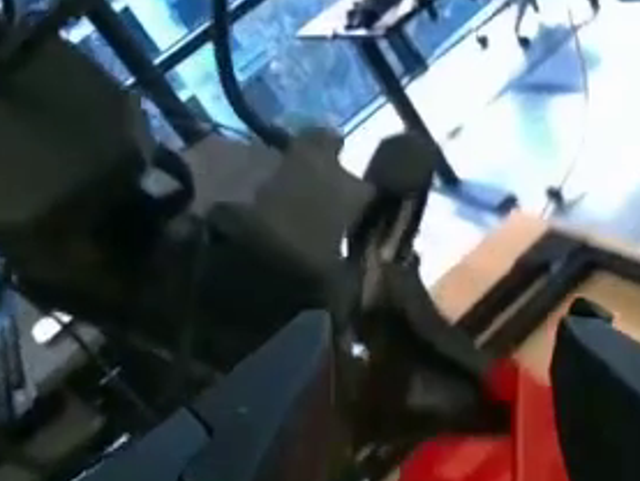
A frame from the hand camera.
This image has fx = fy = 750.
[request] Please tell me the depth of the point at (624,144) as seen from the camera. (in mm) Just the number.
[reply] 2513
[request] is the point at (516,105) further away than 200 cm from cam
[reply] yes
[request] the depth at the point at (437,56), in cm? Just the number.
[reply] 391.6
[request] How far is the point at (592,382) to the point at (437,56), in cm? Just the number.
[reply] 400.0
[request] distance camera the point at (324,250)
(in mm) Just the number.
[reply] 282
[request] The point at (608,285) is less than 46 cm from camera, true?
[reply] no
